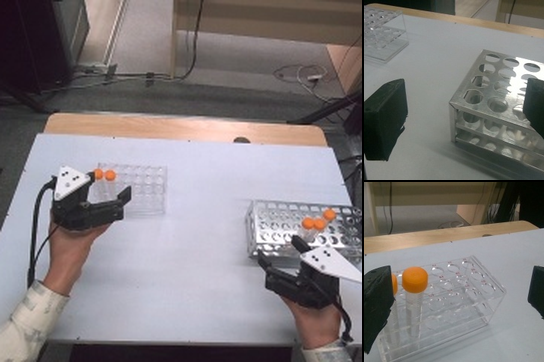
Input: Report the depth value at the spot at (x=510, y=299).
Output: 29.9 cm
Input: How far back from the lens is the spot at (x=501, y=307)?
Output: 28.2 cm
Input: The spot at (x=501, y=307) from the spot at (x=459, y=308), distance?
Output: 12.8 cm
